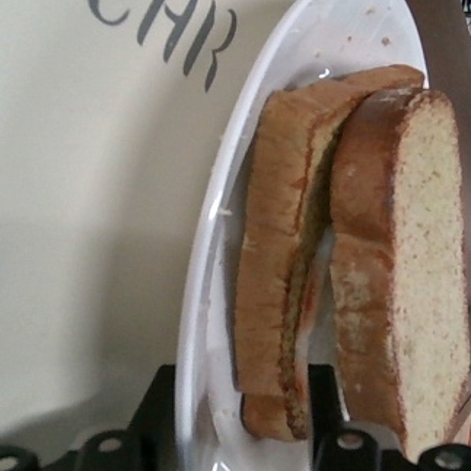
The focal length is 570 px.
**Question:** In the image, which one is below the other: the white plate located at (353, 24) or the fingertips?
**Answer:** In the image, the fingertips are below the white plate located at (353, 24).

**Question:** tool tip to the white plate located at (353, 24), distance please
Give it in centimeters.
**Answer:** Distance is 13.4 centimetres.

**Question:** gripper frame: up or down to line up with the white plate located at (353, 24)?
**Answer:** Go up.

